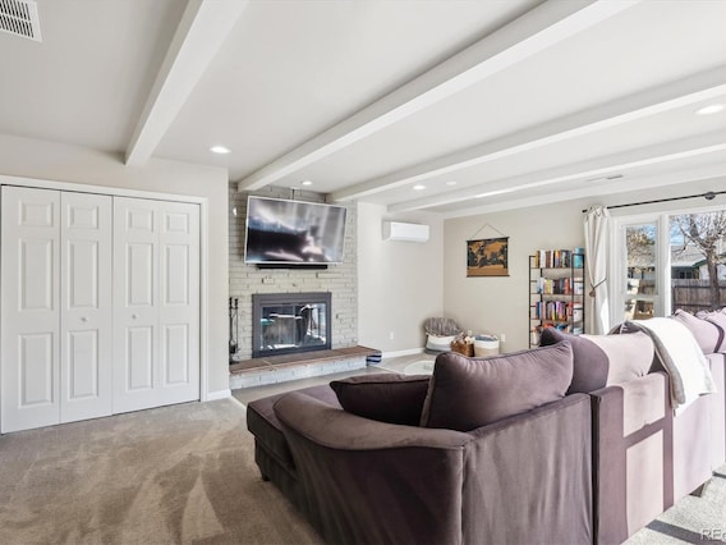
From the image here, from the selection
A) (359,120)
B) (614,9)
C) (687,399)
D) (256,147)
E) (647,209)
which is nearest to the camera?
(614,9)

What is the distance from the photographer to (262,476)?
2522 mm

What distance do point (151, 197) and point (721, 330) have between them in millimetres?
4583

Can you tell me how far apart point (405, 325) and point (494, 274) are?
1587 millimetres

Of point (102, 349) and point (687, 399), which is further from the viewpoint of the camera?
point (102, 349)

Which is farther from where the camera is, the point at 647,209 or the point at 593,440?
the point at 647,209

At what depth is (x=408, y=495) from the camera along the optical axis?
1306mm

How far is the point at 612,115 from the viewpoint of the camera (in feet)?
8.46

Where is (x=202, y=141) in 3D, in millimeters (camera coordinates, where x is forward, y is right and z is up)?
(3451, -1307, 1071)

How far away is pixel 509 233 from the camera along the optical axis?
614 centimetres

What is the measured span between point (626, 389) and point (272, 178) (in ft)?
11.5

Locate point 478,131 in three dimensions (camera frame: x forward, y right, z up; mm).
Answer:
(3142, 880, 1071)

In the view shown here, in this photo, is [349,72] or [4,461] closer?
[349,72]

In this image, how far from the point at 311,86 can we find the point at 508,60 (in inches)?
44.4

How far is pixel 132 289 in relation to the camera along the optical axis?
384cm

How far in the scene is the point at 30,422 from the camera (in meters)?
3.43

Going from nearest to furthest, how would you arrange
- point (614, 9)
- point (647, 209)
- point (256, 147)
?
point (614, 9) < point (256, 147) < point (647, 209)

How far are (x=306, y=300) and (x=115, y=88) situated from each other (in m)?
3.36

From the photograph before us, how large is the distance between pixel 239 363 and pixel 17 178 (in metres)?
2.61

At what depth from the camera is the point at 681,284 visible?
4454 millimetres

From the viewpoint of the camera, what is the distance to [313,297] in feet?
18.2

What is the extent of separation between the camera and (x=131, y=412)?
3.81 metres

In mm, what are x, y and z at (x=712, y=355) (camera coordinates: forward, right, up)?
(2497, 2142, -505)
